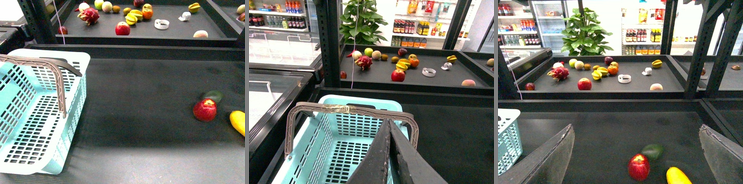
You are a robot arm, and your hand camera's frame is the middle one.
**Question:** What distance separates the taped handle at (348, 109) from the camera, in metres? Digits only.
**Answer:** 0.319

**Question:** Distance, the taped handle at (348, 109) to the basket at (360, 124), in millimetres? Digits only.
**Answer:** 316

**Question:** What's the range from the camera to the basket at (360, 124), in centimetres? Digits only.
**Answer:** 62.1

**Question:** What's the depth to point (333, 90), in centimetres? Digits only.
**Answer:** 81.5

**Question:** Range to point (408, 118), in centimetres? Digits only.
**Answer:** 33.3

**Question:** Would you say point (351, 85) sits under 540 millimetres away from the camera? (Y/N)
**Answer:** N.

